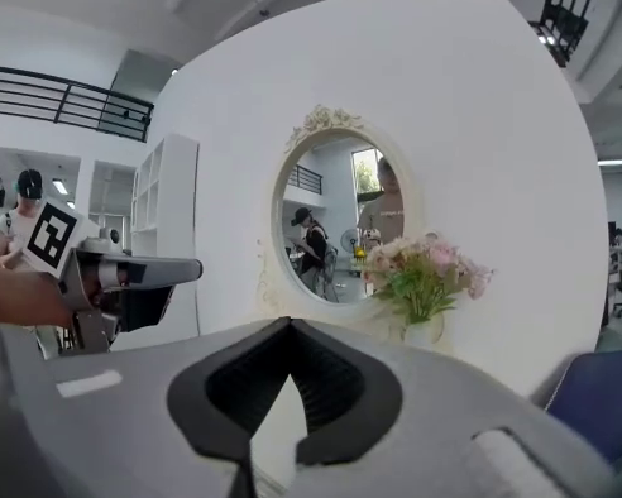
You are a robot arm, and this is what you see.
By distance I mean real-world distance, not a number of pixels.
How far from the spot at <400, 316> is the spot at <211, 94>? approx. 1668 mm
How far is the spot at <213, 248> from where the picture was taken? approx. 959 mm
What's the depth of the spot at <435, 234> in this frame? approx. 426 mm
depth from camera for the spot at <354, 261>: approx. 569 mm
